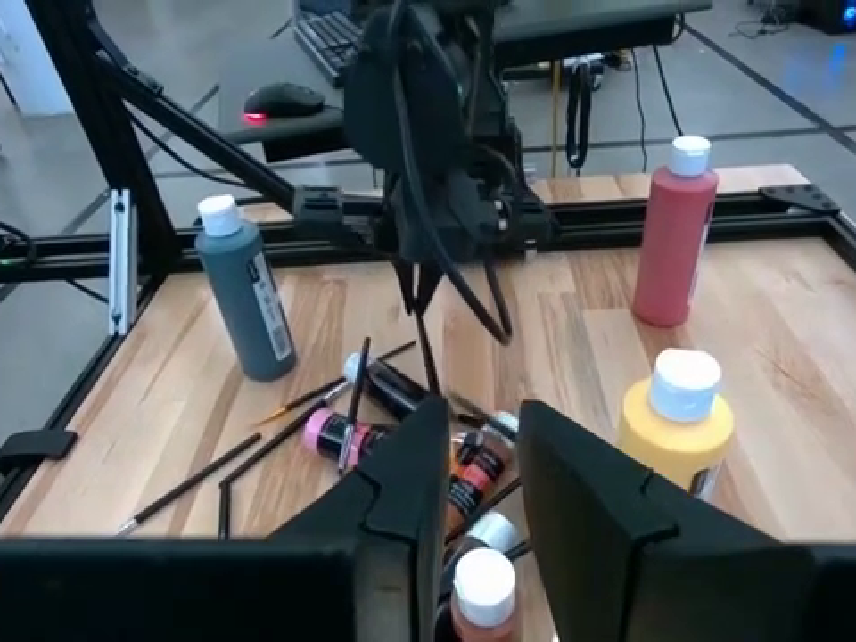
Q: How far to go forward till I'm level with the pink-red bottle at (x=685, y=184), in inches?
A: 14.1 inches.
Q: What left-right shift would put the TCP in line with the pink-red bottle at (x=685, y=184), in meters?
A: Right: 0.186 meters.
